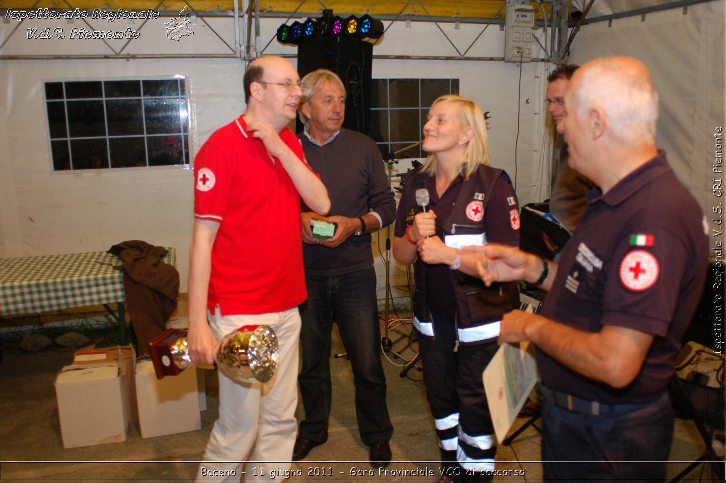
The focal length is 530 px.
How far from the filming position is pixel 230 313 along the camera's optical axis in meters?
2.18

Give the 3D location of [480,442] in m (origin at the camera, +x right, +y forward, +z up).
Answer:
(0.54, 2.44, -0.92)

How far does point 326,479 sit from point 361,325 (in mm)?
875

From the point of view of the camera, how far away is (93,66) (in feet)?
17.4

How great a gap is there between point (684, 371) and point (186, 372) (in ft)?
11.3

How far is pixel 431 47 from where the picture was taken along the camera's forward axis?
5941 mm

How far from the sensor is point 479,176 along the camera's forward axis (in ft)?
7.91

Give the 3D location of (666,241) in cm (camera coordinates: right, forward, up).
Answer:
(71, 124, 0)

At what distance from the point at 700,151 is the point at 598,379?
4.09 meters

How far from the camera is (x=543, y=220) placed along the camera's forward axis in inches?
137

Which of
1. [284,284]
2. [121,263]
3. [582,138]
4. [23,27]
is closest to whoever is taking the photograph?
[582,138]

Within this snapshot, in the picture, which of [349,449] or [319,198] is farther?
[349,449]

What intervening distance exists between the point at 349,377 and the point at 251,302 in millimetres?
2356

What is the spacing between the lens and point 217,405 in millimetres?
3936

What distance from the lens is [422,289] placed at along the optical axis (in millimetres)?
2588

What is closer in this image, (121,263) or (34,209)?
(121,263)

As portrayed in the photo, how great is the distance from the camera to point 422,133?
6.24 meters

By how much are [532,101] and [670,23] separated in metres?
1.80

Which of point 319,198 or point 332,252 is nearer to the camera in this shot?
point 319,198

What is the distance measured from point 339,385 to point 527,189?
3.63m

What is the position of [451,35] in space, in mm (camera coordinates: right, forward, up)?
(987, 5980, 2301)

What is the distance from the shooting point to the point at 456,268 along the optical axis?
219cm

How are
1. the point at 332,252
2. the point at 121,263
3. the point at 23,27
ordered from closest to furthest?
the point at 332,252, the point at 121,263, the point at 23,27
